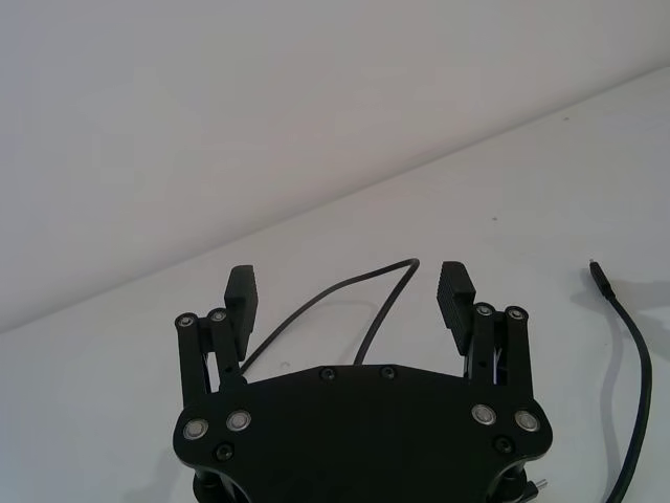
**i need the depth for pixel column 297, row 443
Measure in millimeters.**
94

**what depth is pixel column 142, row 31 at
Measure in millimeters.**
384

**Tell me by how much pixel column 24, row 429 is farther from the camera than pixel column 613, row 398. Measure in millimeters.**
99

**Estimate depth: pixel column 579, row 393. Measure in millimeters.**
253

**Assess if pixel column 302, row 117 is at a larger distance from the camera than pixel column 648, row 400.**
Yep.

